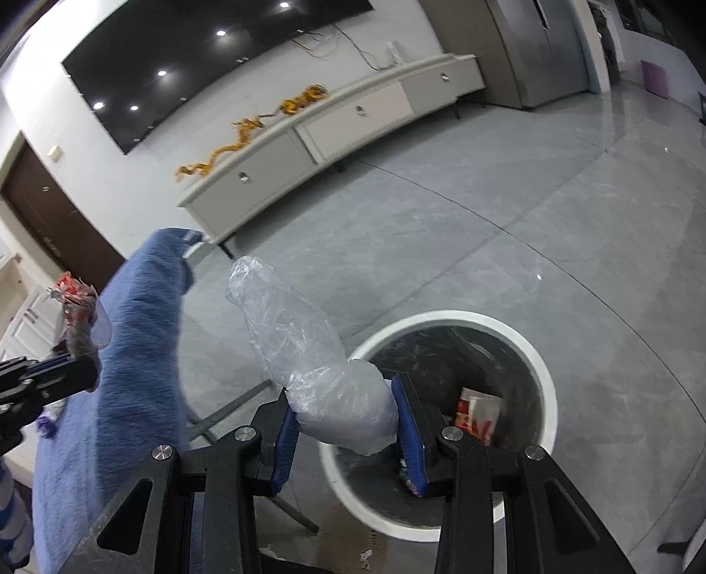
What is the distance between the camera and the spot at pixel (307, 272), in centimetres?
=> 96.7 cm
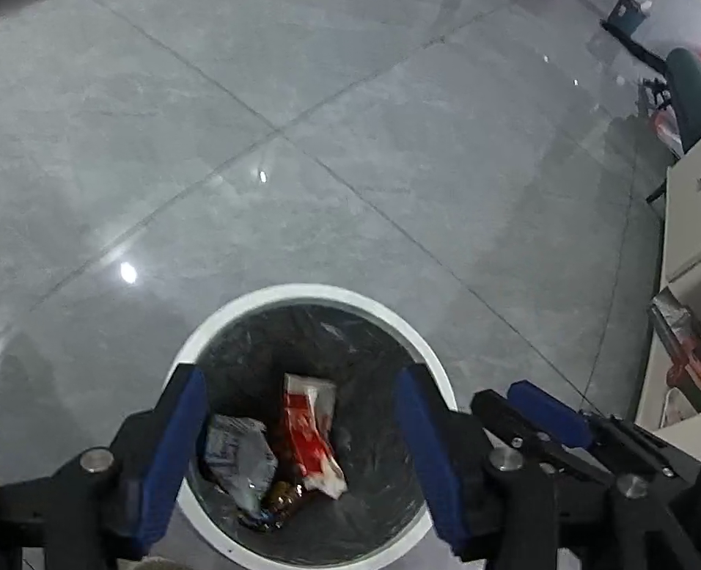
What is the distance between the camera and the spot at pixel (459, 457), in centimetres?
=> 8.5 cm
